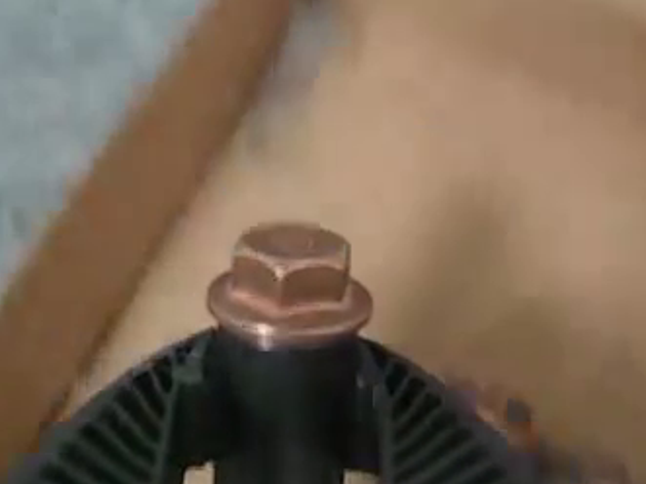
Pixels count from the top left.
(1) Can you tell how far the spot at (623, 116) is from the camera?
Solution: The depth of the spot at (623, 116) is 19 cm.
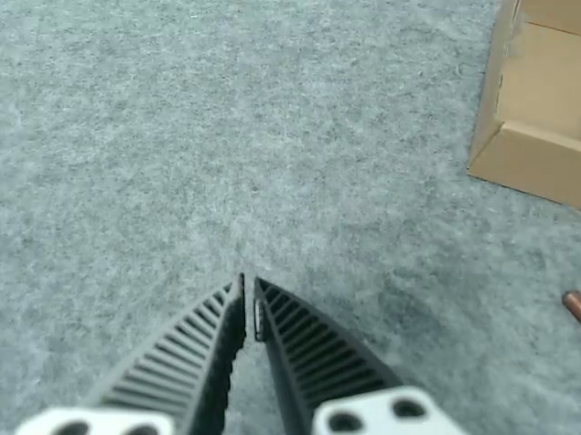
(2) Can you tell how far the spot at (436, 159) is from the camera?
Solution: The depth of the spot at (436, 159) is 22 cm.
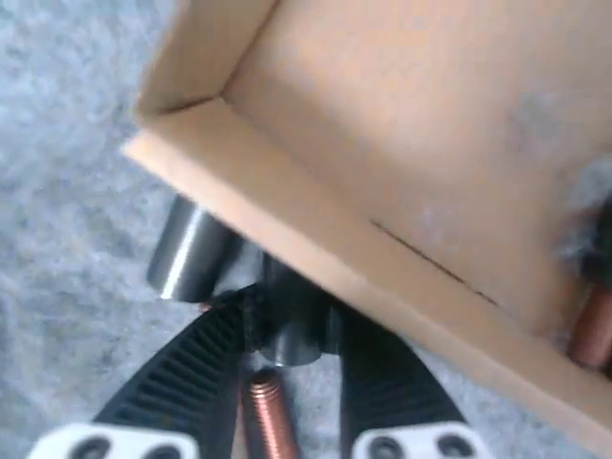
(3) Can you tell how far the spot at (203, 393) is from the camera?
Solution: The depth of the spot at (203, 393) is 9 cm.
